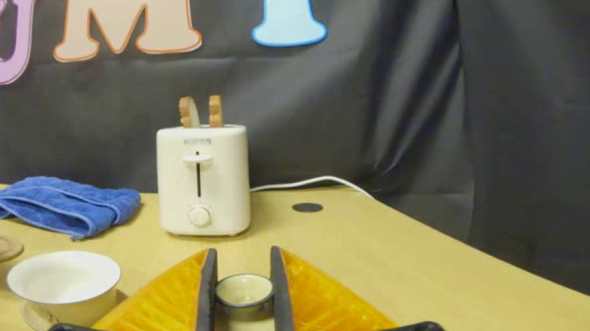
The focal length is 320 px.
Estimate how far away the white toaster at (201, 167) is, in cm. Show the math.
Actual size: about 13.3 cm
Opposite edges: (156, 170), (248, 164)
Apparent size = sqrt((248 - 156)^2 + (170 - 164)^2) = 92 px
Distance = focal length * actual size / apparent size = 320 * 13.3 / 92 = 46.3 cm
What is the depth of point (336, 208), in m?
0.569
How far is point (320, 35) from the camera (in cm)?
73.2
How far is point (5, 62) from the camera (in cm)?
68.5
